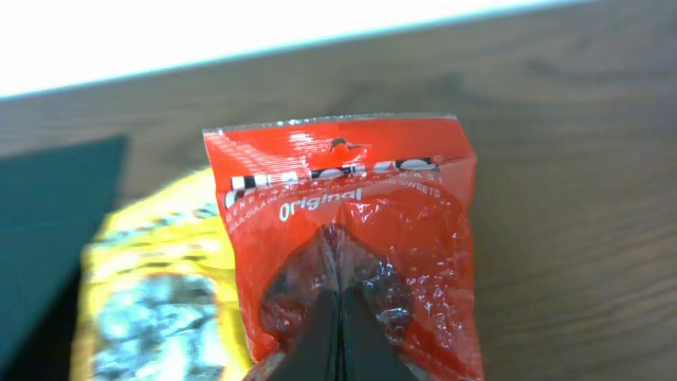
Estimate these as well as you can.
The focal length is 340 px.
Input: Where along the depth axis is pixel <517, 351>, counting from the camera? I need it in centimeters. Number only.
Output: 18.9
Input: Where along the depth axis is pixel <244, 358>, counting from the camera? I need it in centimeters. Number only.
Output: 18.1
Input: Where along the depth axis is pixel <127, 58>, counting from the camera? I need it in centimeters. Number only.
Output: 33.2
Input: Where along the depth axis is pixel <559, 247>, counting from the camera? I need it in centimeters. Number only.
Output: 21.1
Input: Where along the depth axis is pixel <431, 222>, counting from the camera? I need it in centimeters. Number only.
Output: 12.6
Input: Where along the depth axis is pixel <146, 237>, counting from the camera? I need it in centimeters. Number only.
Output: 22.4
